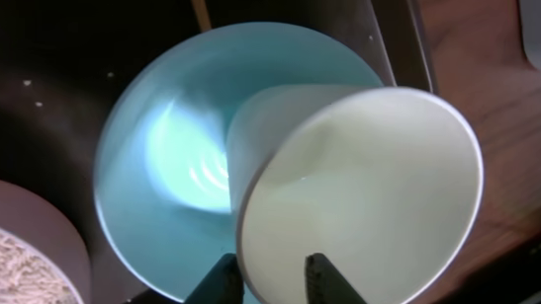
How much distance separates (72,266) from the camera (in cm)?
12.6

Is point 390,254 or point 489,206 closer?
point 390,254

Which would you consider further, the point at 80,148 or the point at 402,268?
the point at 80,148

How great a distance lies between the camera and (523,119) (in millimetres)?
205

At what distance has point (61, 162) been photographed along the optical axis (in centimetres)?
14.3

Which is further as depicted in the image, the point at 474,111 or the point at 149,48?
the point at 474,111

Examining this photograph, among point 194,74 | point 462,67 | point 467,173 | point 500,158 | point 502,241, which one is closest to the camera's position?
point 467,173

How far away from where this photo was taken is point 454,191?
9.9 cm

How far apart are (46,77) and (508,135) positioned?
257 mm

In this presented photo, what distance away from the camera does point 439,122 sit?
8.8 centimetres

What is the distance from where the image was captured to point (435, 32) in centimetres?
16.9

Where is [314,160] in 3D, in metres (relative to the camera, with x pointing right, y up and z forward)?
(0.019, -0.004, 0.143)

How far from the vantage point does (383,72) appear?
0.547 ft

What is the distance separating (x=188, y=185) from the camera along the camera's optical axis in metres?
0.146

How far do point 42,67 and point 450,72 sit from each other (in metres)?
0.200

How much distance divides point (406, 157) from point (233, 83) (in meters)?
0.075

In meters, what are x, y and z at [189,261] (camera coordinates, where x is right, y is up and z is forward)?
(-0.034, -0.046, 0.134)

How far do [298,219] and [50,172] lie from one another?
0.112 metres

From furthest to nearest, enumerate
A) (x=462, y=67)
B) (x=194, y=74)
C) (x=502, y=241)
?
(x=502, y=241) > (x=462, y=67) > (x=194, y=74)

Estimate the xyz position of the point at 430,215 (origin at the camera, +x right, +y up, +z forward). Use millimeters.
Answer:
(52, -21, 104)

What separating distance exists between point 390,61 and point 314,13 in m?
0.048

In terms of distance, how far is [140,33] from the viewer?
0.134 metres

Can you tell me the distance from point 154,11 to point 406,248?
0.133m
